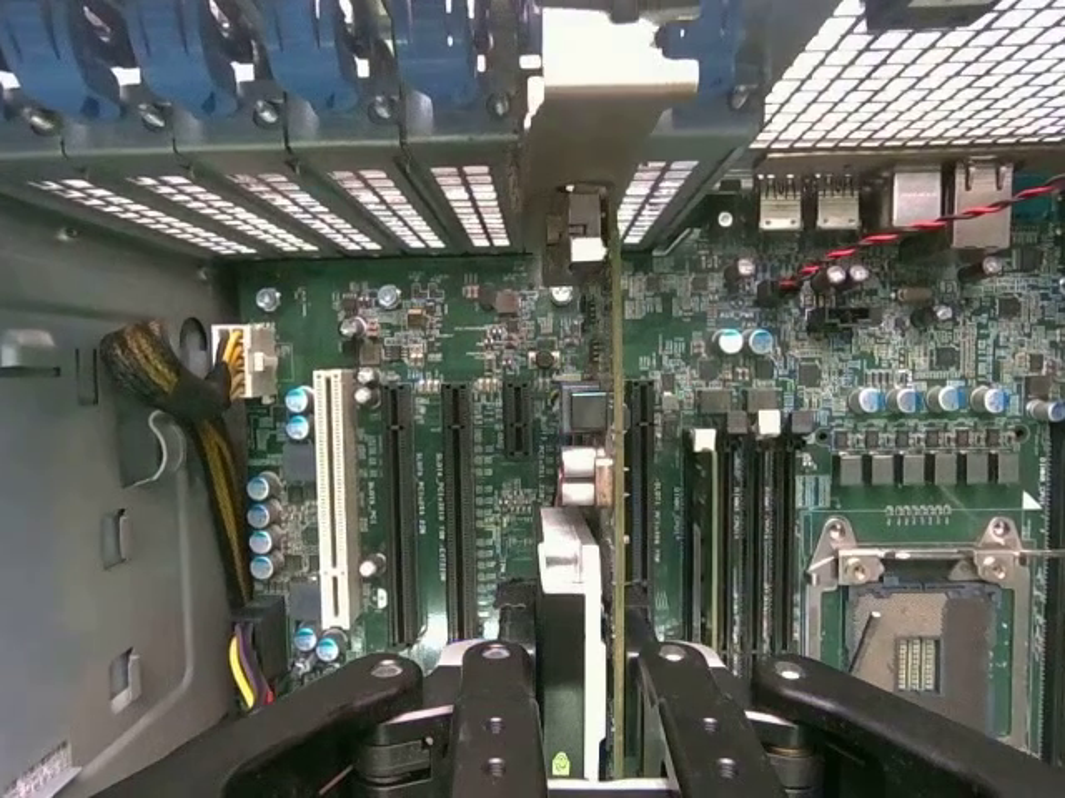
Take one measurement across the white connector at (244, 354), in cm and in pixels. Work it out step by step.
Real span ≈ 2.3 cm
Opposite edges: (244, 325), (244, 398)
Apparent span = 398 - 325 = 73 px
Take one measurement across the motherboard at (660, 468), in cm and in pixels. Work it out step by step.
Real span ≈ 27.3 cm
Opposite edges: (247, 460), (1049, 477)
Apparent span = sqrt((1049 - 247)^2 + (477 - 460)^2) = 802 px
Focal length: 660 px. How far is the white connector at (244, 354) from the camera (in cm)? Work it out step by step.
Distance from the camera = focal length * real span / apparent span = 660 * 2.3 / 73 = 20.8 cm
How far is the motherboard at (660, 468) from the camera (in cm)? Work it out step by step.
Distance from the camera = focal length * real span / apparent span = 660 * 27.3 / 802 = 22.5 cm
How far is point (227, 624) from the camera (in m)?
0.225
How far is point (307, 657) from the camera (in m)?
0.223
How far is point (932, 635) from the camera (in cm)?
22.0
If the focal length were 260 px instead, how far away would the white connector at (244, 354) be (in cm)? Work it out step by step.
Distance from the camera = focal length * real span / apparent span = 260 * 2.3 / 73 = 8.2 cm
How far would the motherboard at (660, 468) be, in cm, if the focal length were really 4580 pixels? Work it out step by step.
Distance from the camera = focal length * real span / apparent span = 4580 * 27.3 / 802 = 155.9 cm
